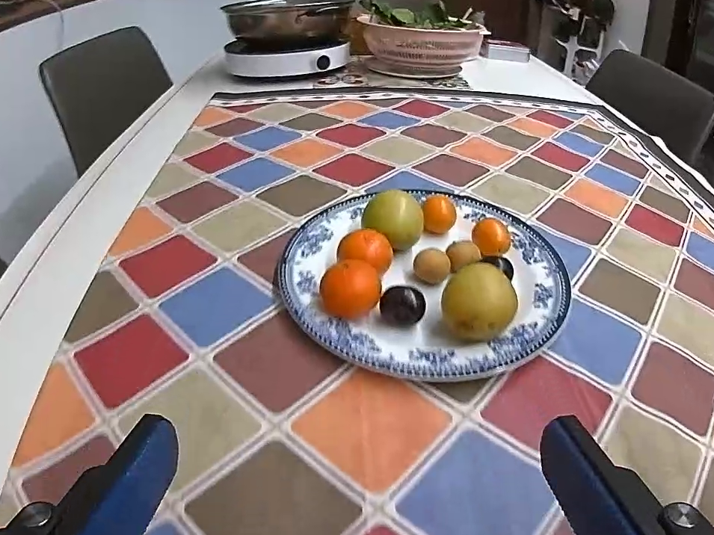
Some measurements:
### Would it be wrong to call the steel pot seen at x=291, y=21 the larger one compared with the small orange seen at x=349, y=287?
no

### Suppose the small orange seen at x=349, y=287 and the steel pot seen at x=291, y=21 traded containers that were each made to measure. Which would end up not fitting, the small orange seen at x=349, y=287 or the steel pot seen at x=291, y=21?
the steel pot

